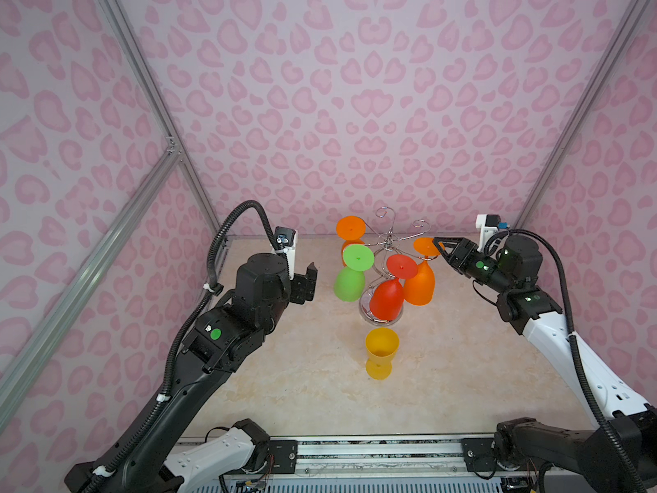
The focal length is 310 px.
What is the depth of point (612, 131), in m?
0.810
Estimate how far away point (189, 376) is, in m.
0.403
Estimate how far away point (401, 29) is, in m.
0.765
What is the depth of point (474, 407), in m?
0.824
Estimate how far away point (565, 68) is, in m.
0.813
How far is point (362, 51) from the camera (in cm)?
79.4
